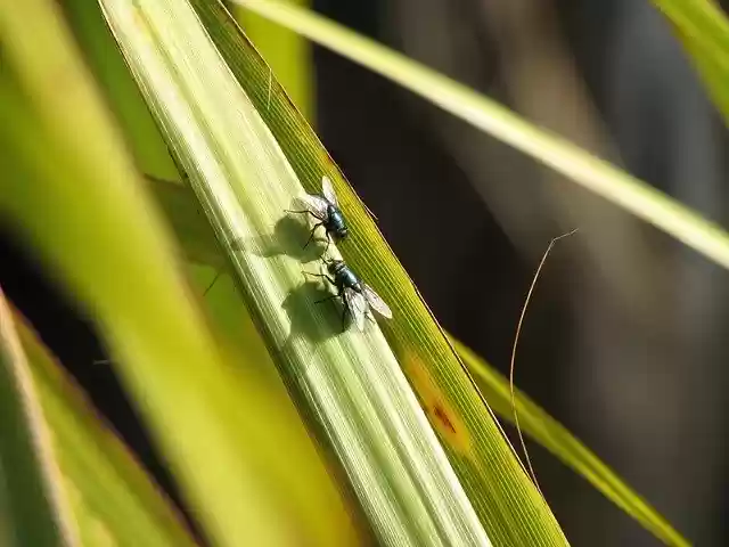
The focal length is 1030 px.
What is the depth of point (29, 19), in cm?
7.6
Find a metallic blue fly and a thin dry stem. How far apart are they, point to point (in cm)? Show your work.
Metallic blue fly: at (353, 294), depth ≈ 6.4 cm
Thin dry stem: at (514, 356), depth ≈ 8.0 cm
Difference in the image plane ≈ 1.3 cm
Depth difference = 8.0 − 6.4 = 1.6 cm
Distance = √(difference in the image plane² + depth difference²) = √(1.3² + 1.6²) = 2.1 cm
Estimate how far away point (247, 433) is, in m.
0.08
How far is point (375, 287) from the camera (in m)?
0.07
